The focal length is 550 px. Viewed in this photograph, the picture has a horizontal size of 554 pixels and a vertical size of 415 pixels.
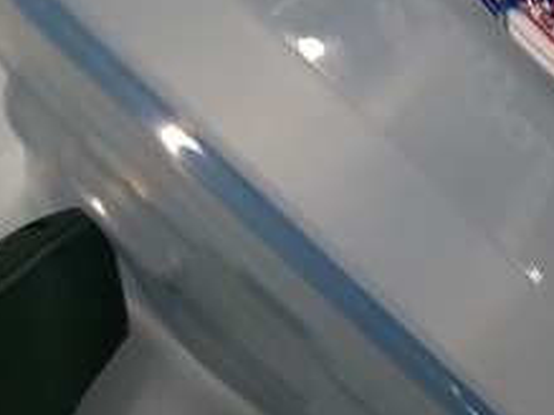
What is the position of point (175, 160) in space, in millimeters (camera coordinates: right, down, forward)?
(-12, -6, 70)

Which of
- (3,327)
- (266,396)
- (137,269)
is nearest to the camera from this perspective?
(3,327)

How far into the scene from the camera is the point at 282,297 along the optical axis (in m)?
0.071

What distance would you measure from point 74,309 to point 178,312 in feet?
0.058

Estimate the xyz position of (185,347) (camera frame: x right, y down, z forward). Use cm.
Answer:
(-2.0, 3.2, 12.7)

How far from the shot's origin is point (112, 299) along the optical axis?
9.1 centimetres

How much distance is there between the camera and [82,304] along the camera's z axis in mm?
83

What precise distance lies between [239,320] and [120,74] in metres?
0.037

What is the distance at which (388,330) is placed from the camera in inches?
2.74

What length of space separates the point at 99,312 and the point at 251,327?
0.080 feet

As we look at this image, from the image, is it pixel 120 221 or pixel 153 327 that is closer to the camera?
pixel 120 221

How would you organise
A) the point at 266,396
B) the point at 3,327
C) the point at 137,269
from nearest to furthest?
1. the point at 3,327
2. the point at 137,269
3. the point at 266,396

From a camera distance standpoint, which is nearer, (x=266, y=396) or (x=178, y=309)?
(x=178, y=309)

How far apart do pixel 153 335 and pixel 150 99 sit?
69mm

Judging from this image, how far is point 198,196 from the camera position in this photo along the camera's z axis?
0.230 feet

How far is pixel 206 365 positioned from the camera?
0.127 metres

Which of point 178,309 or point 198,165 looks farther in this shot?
point 178,309

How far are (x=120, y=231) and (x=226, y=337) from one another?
23 mm

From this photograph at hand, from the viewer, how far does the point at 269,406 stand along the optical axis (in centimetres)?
12.5

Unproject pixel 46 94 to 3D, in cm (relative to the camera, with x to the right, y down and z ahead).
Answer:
(-2.9, -1.4, 7.6)

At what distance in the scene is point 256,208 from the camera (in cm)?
7.0

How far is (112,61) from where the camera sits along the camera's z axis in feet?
0.237

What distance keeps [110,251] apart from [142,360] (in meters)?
0.042
